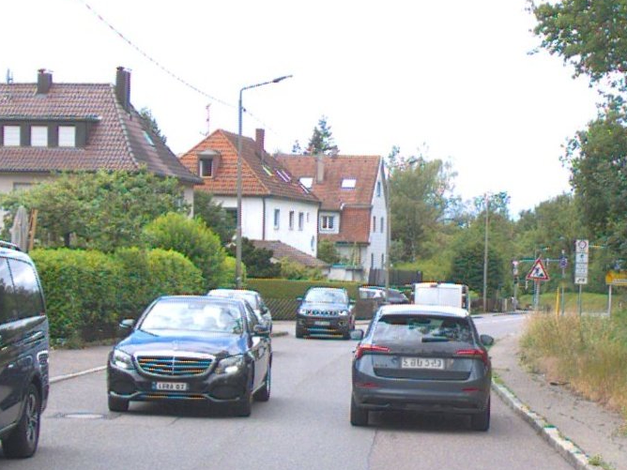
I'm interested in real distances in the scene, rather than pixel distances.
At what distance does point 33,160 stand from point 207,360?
57416 millimetres

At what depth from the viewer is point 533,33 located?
30563 mm

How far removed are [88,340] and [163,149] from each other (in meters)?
45.9

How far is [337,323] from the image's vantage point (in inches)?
1960

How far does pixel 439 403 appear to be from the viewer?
17477 millimetres

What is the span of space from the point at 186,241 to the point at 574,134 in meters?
20.2

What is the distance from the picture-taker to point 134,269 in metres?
38.0

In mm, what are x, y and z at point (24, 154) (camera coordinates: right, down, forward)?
(-13878, -3675, 75003)

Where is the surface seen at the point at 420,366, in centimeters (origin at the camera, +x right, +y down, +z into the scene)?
(124, 145, 1746)

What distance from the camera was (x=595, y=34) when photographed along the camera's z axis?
30909 mm

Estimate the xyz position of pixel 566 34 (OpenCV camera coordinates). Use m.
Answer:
(5.23, -3.96, 31.22)

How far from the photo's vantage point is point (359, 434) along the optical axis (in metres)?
17.3

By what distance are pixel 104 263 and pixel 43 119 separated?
4180 cm

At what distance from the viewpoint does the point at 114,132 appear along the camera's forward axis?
2960 inches

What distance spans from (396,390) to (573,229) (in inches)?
1721

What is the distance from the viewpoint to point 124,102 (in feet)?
253

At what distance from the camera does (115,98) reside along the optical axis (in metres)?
77.1
